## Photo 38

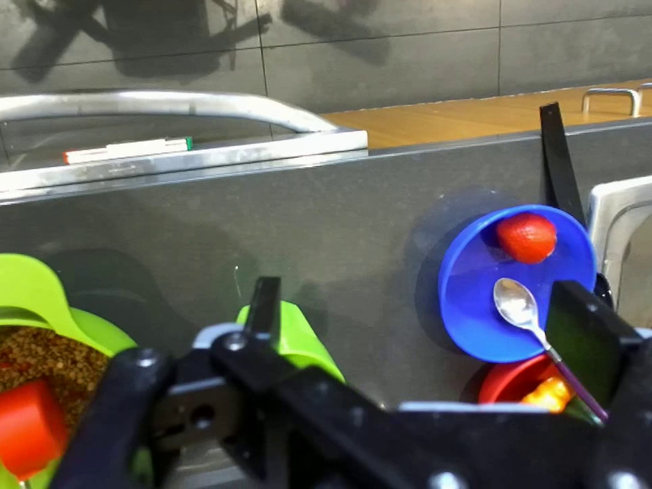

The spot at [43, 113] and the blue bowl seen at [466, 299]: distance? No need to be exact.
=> It's about 16 inches.
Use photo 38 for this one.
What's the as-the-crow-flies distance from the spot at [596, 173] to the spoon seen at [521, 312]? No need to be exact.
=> That's roughly 6 inches.
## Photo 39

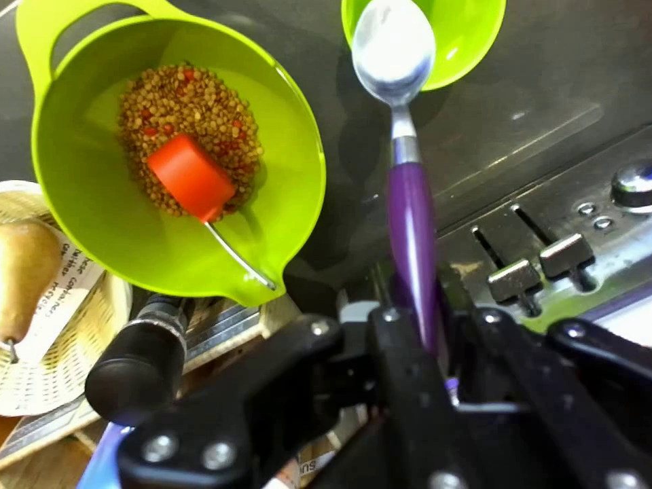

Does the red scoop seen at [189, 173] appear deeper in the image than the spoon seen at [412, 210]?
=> yes
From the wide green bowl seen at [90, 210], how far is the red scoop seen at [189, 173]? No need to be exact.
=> My estimate is 3 inches.
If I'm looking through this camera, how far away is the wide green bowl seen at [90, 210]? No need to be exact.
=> Depth: 14 inches.
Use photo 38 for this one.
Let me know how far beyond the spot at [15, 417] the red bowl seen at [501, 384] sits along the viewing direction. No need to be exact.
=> I'd say 4 inches.
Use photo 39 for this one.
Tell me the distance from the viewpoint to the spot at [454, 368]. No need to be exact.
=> Looks like 5 inches.
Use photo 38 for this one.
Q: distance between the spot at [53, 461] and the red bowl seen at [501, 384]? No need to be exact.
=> Looks like 14 inches.
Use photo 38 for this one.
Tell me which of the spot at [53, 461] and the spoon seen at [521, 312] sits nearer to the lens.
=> The spot at [53, 461] sits closer.
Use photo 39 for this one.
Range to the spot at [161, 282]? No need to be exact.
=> That's 14 inches.
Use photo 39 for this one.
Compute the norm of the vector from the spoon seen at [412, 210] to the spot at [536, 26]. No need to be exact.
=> ~11 inches
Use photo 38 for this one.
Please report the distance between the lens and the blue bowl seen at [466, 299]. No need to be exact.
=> I'd say 18 inches.
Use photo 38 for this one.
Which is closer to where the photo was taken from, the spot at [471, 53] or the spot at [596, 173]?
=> Pretty sure it's the spot at [596, 173].
